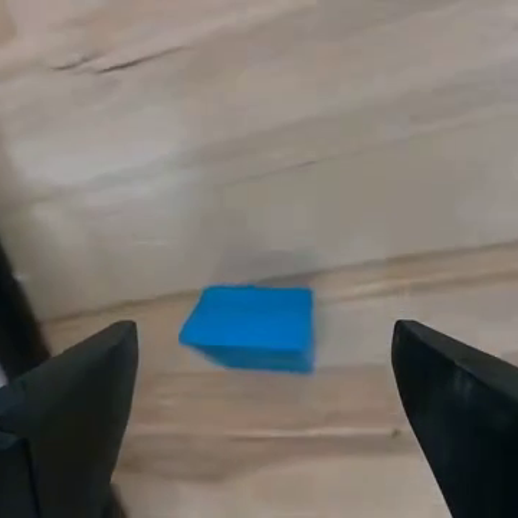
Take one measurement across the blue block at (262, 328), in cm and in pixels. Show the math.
Real size ≈ 3.2 cm
Edge pixels: (183, 326), (314, 330)
Size in the image = √((314 − 183)² + (330 − 326)²) = 131 px
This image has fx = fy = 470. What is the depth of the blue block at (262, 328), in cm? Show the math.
Distance = focal length × real size / size in the image = 470 × 3.2 / 131 = 11.5 cm
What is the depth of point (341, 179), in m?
0.109
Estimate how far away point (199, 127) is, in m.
0.112
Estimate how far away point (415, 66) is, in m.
0.097
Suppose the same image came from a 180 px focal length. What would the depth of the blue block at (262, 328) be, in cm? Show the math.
Distance = focal length × real size / size in the image = 180 × 3.2 / 131 = 4.4 cm
